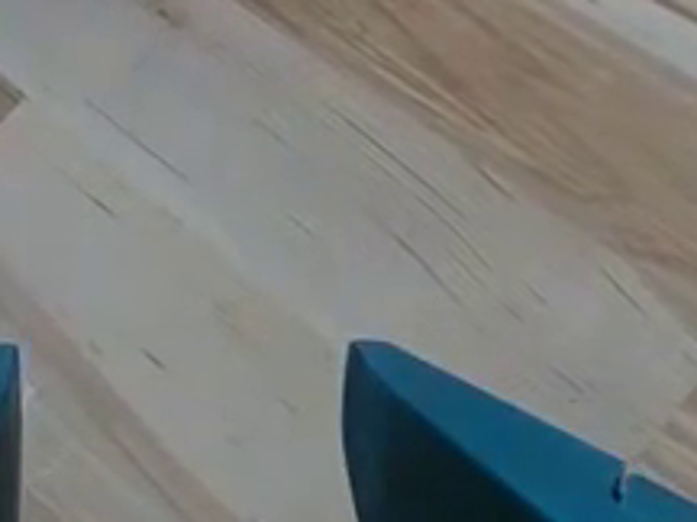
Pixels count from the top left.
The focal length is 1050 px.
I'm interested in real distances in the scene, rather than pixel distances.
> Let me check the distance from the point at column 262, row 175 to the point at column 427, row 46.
0.041 meters
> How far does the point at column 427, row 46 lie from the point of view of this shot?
0.214 meters
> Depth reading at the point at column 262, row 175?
0.209 meters
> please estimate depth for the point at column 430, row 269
0.200 meters
